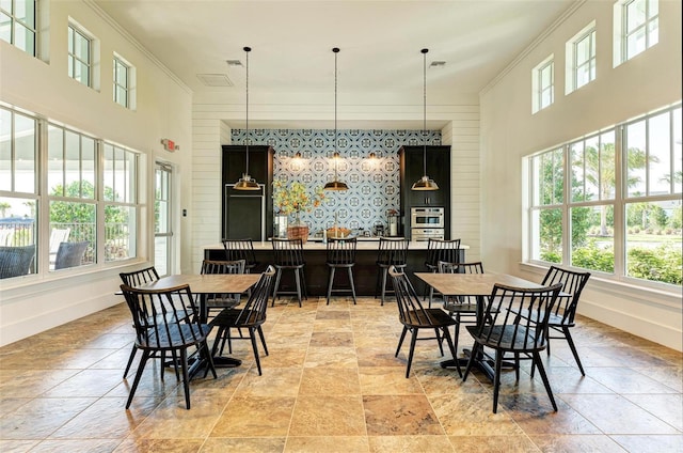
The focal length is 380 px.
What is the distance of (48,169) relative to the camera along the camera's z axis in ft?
13.8

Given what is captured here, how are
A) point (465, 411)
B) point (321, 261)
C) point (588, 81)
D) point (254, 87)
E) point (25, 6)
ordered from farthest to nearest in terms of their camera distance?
point (254, 87) → point (321, 261) → point (588, 81) → point (25, 6) → point (465, 411)

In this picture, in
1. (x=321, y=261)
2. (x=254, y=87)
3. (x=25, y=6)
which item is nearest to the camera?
(x=25, y=6)

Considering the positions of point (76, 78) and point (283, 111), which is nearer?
point (76, 78)

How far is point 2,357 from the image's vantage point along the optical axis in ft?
10.9

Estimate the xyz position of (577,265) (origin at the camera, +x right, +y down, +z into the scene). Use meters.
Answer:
(3.02, 0.50, 4.91)

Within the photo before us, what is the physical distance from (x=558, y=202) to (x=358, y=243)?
2.91 m

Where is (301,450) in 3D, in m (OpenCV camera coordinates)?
(-0.22, 1.22, 2.10)

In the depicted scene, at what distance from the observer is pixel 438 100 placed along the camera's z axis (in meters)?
7.61

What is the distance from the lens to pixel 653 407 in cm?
252

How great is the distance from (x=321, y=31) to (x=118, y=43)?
274cm

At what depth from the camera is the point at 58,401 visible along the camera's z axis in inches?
102

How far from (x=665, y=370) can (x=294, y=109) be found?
21.9ft

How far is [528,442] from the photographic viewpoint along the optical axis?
7.07ft

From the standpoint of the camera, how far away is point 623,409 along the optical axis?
98.3 inches

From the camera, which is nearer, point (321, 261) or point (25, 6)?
point (25, 6)

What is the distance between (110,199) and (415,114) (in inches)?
216

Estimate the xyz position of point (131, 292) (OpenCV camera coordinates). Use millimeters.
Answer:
(-1334, 417, 2447)

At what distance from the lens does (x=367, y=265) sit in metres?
5.80

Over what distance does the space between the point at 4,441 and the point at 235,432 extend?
1.28 m

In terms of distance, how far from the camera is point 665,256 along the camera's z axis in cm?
364

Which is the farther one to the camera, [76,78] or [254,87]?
[254,87]

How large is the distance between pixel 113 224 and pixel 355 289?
141 inches
